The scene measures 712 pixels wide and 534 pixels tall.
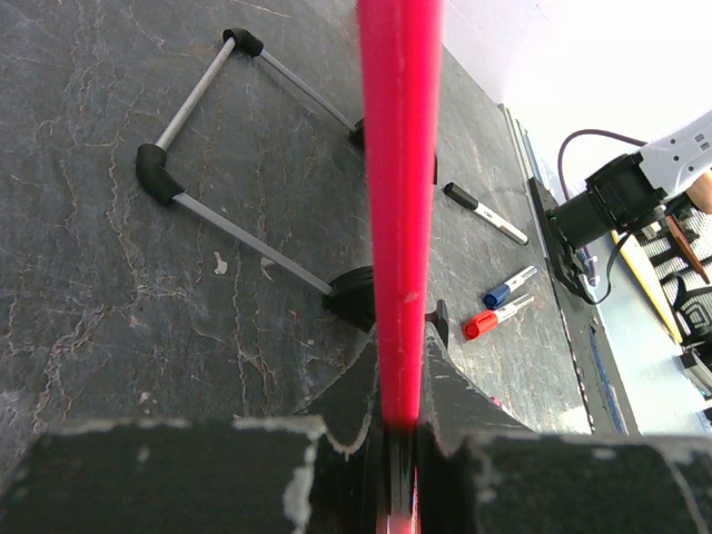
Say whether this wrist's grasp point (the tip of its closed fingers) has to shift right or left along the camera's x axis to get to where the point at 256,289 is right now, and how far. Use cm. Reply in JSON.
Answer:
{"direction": "left", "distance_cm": 5.7}

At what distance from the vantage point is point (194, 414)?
170 millimetres

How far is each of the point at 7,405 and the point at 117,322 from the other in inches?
1.51

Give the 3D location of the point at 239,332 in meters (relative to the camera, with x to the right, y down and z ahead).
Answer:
(-0.046, 0.026, 0.199)

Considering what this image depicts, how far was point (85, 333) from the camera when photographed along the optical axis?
0.522 feet

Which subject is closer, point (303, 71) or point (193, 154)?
point (193, 154)

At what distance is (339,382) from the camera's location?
0.320ft

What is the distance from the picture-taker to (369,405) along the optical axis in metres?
0.085

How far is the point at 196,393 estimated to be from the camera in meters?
0.174

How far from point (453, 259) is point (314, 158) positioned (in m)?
0.136

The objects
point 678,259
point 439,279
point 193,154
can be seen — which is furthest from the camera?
point 678,259

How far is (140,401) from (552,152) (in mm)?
887

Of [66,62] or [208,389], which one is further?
[66,62]

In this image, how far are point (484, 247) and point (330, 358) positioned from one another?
24.5 centimetres

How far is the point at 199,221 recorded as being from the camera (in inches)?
8.41

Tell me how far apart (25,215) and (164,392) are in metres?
0.072

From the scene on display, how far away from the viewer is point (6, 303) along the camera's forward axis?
0.149 meters

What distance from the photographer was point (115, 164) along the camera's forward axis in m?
0.199

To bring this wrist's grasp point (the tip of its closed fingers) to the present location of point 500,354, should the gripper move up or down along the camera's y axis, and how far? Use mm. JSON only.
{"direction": "down", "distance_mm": 46}

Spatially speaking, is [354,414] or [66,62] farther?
[66,62]

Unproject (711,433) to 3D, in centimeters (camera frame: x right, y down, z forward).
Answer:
(60.4, 28.4, 75.1)

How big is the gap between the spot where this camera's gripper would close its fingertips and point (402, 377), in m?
0.078

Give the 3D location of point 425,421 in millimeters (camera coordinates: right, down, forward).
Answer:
(11, 25, 78)

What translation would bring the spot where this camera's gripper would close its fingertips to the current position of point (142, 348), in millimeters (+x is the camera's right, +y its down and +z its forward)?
(-85, 8, 21)

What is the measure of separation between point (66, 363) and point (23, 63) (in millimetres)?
118

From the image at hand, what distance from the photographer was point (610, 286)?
26.82 inches

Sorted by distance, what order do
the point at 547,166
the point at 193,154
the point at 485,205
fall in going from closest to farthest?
the point at 193,154
the point at 485,205
the point at 547,166
